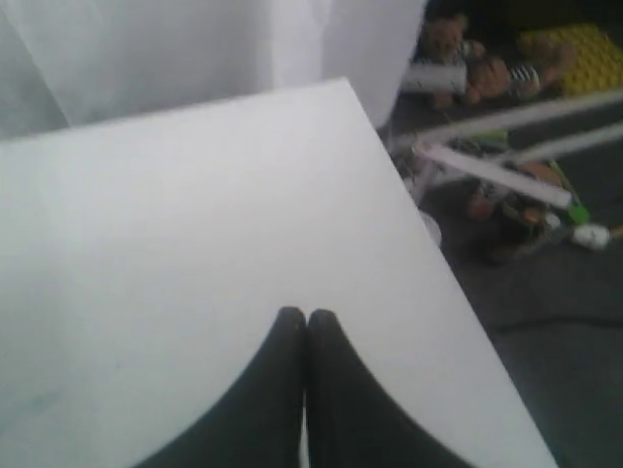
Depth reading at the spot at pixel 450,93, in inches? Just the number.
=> 54.8
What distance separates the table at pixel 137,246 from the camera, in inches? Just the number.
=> 16.6
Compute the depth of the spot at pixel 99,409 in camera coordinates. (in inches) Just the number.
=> 14.0
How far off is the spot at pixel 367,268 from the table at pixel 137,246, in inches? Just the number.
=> 7.7
